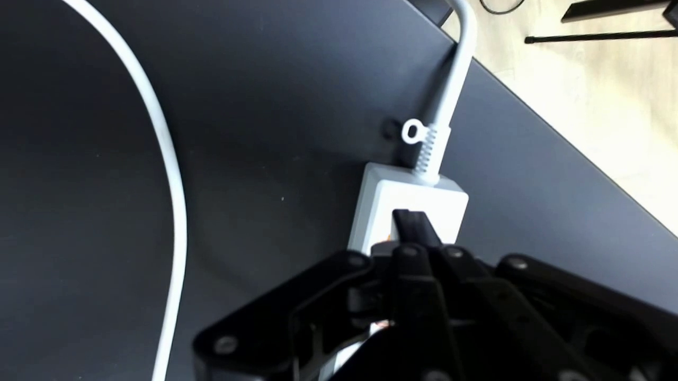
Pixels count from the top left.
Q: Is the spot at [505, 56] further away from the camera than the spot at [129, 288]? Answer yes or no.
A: yes
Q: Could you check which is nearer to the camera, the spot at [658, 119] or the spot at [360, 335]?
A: the spot at [360, 335]
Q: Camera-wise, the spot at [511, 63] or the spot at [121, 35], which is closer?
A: the spot at [121, 35]
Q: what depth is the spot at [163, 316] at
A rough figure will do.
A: 25 cm
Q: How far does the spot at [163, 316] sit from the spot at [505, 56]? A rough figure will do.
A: 107 cm
